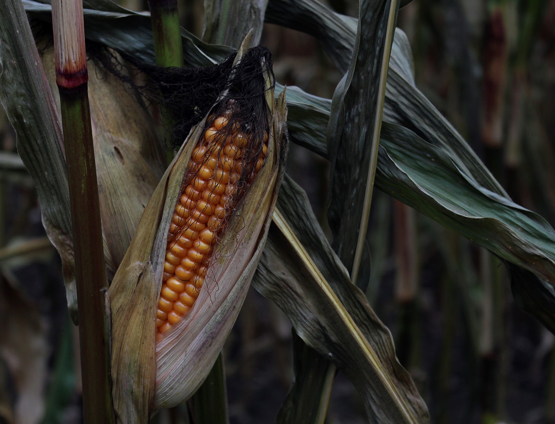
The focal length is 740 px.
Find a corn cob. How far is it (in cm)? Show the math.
Position in the image: (206, 212)
Endpoints: (159, 333), (232, 105)
Span in the image = sqrt((232 - 159)^2 + (333 - 105)^2) = 239 px
True span: about 14.5 cm
Distance from the camera = focal length * true span / span in the image = 740 * 14.5 / 239 = 44.9 cm
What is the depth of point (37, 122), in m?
0.440
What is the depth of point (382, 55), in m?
0.478
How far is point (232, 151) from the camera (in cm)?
43.8
